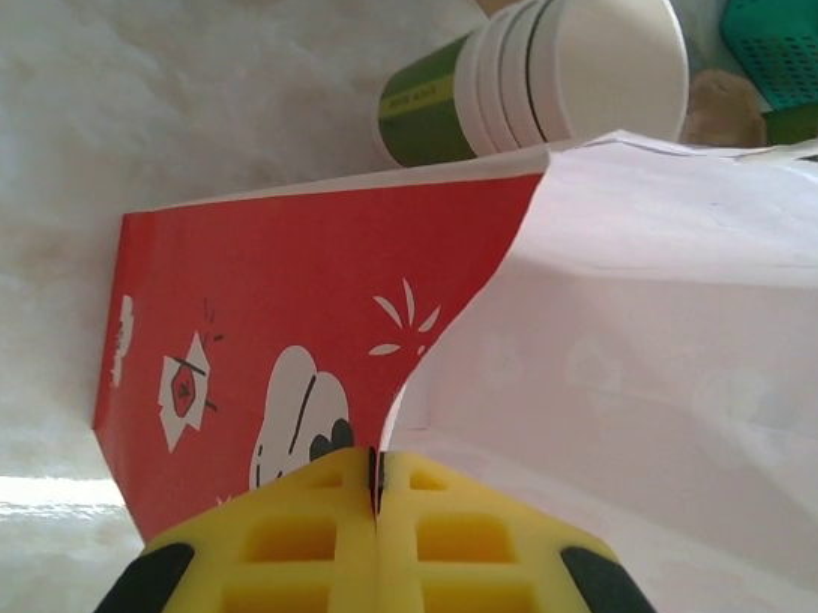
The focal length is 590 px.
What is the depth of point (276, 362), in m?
0.123
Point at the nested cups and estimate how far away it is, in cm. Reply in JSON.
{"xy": [547, 59], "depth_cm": 23.0}
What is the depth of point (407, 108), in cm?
32.1
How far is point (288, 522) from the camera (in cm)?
7.2
